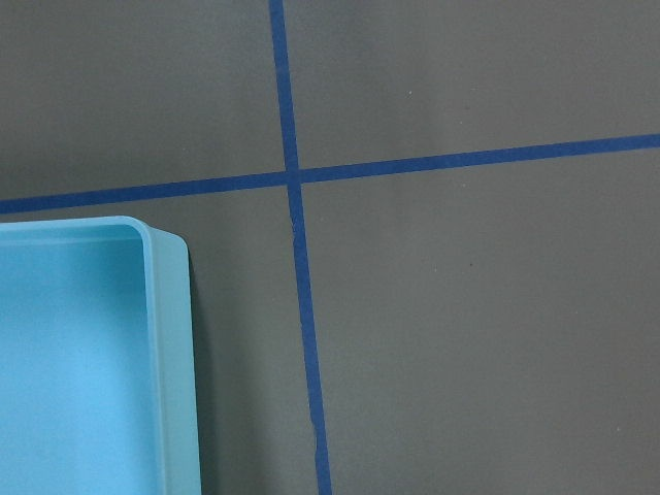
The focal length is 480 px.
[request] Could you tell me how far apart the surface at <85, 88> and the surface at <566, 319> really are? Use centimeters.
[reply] Roughly 39.9 centimeters.
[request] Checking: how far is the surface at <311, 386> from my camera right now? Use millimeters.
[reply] Roughly 358 millimeters.
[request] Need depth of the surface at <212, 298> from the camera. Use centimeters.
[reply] Roughly 35.5 centimeters.
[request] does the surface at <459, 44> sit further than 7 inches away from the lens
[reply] Yes.
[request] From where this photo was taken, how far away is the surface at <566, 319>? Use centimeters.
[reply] Roughly 36.2 centimeters.
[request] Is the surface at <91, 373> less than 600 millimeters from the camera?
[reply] Yes.
